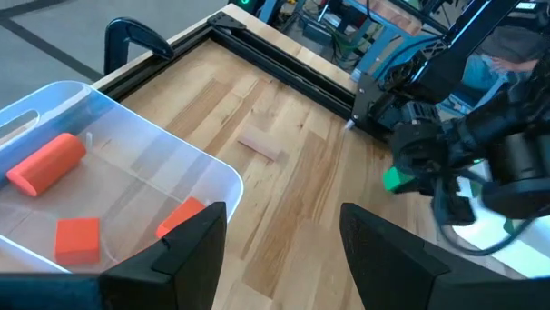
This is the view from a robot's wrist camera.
Query: Pushing a blind up over this picture from the bottom, which disappears first: the cylinder @ [36, 173] or the red block @ [76, 250]?
Result: the red block
Query: From the camera's own point of view, is the cylinder @ [36, 173] toward its left or right?
Result: left
